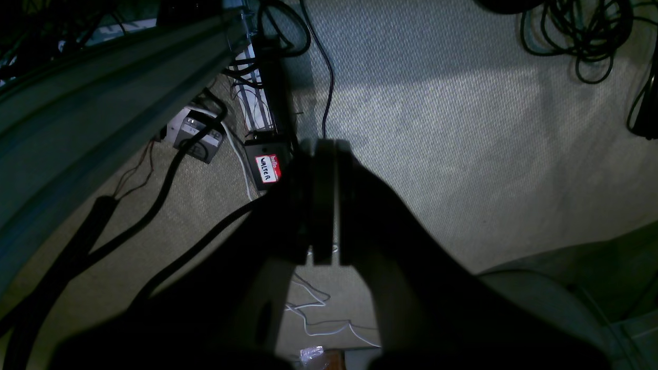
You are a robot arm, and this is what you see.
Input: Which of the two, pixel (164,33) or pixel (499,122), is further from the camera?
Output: Pixel (499,122)
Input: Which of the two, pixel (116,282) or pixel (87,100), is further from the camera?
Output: Pixel (116,282)
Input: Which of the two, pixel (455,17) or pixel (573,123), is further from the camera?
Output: Pixel (573,123)
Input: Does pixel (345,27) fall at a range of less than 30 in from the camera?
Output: Yes
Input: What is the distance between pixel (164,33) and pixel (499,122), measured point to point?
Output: 23.1 in
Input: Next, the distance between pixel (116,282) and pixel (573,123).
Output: 46.5 in
